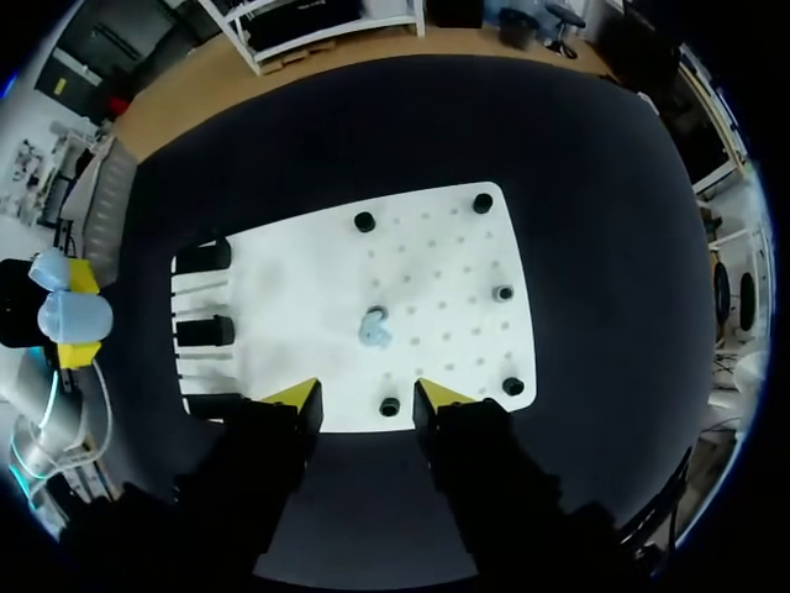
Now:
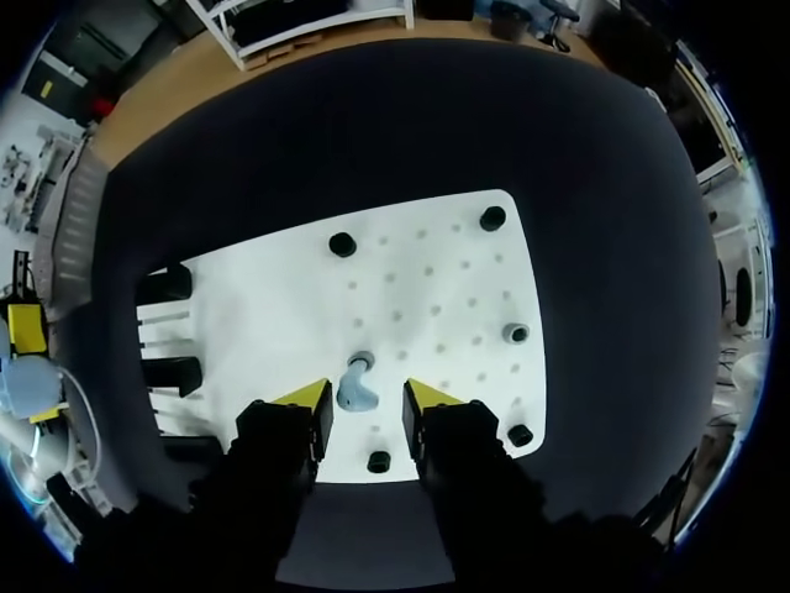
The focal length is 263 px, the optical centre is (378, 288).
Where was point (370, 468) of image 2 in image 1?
[382, 411]
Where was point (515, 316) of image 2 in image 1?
[503, 281]
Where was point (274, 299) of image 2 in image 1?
[306, 266]
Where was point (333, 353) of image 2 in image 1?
[354, 309]
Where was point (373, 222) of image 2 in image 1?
[388, 206]
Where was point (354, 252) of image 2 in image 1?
[374, 228]
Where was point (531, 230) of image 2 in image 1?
[519, 215]
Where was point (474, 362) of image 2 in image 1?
[470, 318]
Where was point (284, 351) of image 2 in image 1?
[312, 309]
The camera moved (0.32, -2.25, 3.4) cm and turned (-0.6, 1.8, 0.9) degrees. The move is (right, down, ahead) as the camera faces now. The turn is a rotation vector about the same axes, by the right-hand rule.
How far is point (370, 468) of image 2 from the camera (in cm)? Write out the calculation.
Match in image 1: (382, 411)
Lens distortion: too large to triangulate
Depth by eye: about 11.6 cm
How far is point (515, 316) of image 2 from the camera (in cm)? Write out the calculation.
Match in image 1: (503, 281)
Lens distortion: too large to triangulate
Depth by eye: about 12.7 cm
